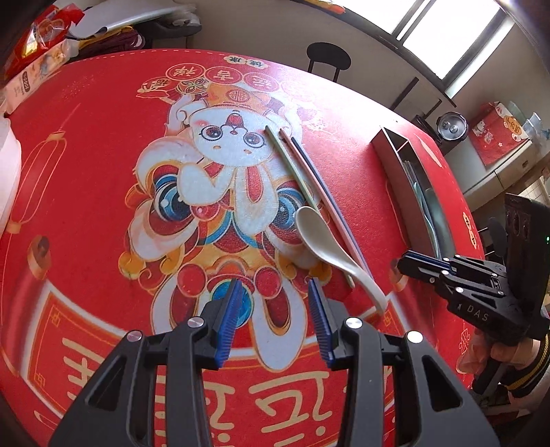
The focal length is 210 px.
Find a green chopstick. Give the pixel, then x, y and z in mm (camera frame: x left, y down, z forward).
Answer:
(289, 165), at (-19, -75, 244)

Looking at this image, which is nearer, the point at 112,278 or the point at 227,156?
the point at 112,278

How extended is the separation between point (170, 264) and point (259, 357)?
10.5 cm

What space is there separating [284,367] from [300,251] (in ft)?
0.36

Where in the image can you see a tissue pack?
[31, 83]

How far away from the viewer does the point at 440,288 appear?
5.05 inches

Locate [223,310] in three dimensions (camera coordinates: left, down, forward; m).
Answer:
(0.023, 0.037, 0.090)

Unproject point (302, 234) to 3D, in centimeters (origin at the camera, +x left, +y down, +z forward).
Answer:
(-2.7, 0.5, 19.1)

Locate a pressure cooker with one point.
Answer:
[452, 126]

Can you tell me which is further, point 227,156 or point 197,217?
point 227,156

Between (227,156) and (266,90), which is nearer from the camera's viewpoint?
(227,156)

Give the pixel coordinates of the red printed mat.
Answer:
(86, 172)

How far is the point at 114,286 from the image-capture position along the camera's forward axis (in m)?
0.13

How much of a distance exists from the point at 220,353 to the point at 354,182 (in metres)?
0.27

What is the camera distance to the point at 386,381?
0.548 ft

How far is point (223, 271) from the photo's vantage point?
17.1 cm

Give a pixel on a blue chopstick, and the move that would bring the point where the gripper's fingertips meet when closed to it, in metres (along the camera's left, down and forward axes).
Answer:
(322, 185), offset (-0.059, -0.086, 0.112)

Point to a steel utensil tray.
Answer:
[406,193]

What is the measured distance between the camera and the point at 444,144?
135.0 centimetres

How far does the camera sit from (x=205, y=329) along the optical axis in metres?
0.08

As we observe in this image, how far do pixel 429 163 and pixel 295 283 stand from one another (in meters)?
0.54

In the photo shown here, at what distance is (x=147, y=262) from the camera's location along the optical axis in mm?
152

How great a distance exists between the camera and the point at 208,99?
10.25 inches
